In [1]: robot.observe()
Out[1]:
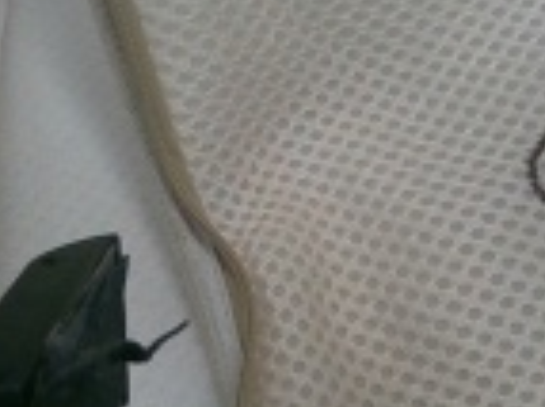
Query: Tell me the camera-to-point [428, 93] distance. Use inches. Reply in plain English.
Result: Point [428, 93] has a depth from the camera of 7.0 inches.
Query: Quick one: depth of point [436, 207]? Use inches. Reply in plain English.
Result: Measured from the camera, point [436, 207] is 6.6 inches away.
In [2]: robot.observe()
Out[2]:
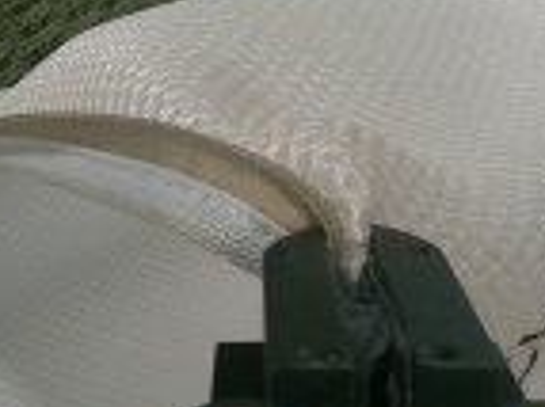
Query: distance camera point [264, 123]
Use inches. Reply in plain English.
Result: Point [264, 123] sits 5.5 inches from the camera.
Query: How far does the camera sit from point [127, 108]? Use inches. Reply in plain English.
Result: Point [127, 108] has a depth from the camera of 5.5 inches.
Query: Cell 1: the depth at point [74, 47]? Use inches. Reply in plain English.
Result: The distance from the camera to point [74, 47] is 7.3 inches.
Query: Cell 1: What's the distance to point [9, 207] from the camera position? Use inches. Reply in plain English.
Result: Point [9, 207] appears at a camera distance of 6.7 inches.
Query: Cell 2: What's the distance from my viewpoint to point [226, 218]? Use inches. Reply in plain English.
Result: The range from the camera to point [226, 218] is 5.2 inches.
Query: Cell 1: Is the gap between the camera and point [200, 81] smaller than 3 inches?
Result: No
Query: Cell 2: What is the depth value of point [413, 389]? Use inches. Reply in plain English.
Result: Looking through the camera, point [413, 389] is about 3.0 inches away.
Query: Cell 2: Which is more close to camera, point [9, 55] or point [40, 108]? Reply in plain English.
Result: Out of point [9, 55] and point [40, 108], closest to the camera is point [40, 108].
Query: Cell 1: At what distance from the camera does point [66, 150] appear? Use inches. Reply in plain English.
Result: Point [66, 150] has a depth from the camera of 6.9 inches.
